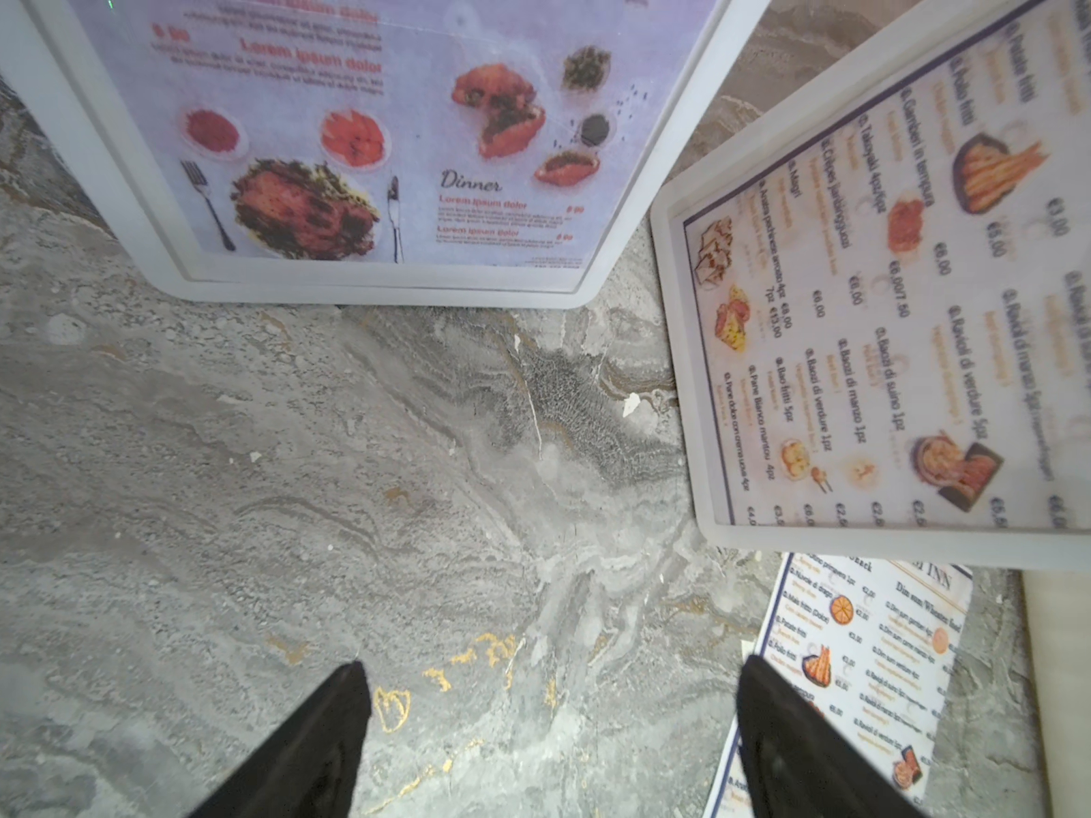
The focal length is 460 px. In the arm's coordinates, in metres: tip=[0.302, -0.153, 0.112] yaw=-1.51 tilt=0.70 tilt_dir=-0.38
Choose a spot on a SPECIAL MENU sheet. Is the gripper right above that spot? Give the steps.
SPECIAL MENU sheet: pixel (955, 279)
Going straight down, the gripper lands at: (468, 588)
Error right in the picture ≈ 0.125 m
Error up in the picture ≈ 0.095 m
Picture right, in the arm's axes = (cos(yaw), sin(yaw)) = (cos(-1.51), sin(-1.51)) = (0.061, -0.998)
Picture up, in the arm's axes = (-sin(yaw), cos(yaw)) = (0.998, 0.061)
Move = error right × picture right + error up × picture up = 0.125 × (0.061, -0.998) + 0.095 × (0.998, 0.061) = (0.102, -0.119) m
Target = tip + move = (0.302, -0.153) + (0.102, -0.119) = (0.404, -0.272) m
Length of the move = √(0.102² + (-0.119)²) = 0.157 m
Lined up (within 0.02 m)? 0.157 ≥ 0.02, so no
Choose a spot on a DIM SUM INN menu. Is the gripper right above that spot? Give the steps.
DIM SUM INN menu: pixel (414, 131)
Going straight down, the gripper lands at: (468, 588)
Error right in the picture ≈ -0.031 m
Error up in the picture ≈ 0.126 m
Picture right, in the arm's axes = (cos(yaw), sin(yaw)) = (cos(-1.51), sin(-1.51)) = (0.061, -0.998)
Picture up, in the arm's axes = (-sin(yaw), cos(yaw)) = (0.998, 0.061)
Move = error right × picture right + error up × picture up = -0.031 × (0.061, -0.998) + 0.126 × (0.998, 0.061) = (0.124, 0.039) m
Target = tip + move = (0.302, -0.153) + (0.124, 0.039) = (0.426, -0.114) m
Length of the move = √(0.124² + 0.039²) = 0.130 m
Lined up (within 0.02 m)? 0.130 ≥ 0.02, so no
